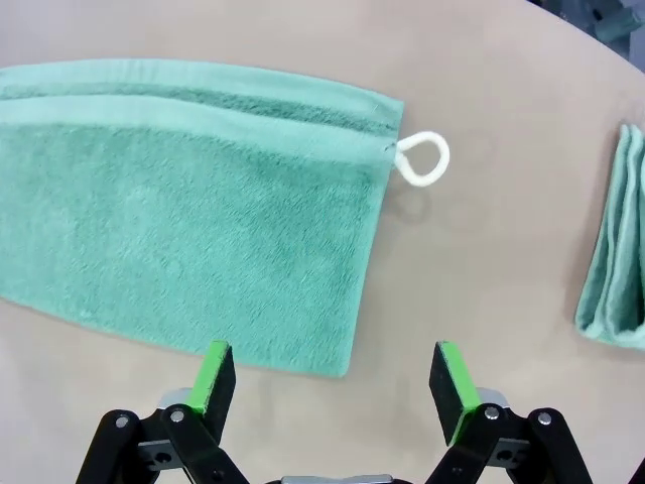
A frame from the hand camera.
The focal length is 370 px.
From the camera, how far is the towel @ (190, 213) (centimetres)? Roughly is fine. 21 cm.
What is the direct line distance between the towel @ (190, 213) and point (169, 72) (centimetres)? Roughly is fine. 9 cm.
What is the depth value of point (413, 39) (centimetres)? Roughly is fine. 20 cm.
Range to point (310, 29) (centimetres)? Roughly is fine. 20 cm.
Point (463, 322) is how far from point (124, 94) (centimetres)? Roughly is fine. 27 cm.
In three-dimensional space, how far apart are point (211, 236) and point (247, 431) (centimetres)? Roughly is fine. 15 cm.
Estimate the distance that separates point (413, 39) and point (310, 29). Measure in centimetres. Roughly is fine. 7 cm.
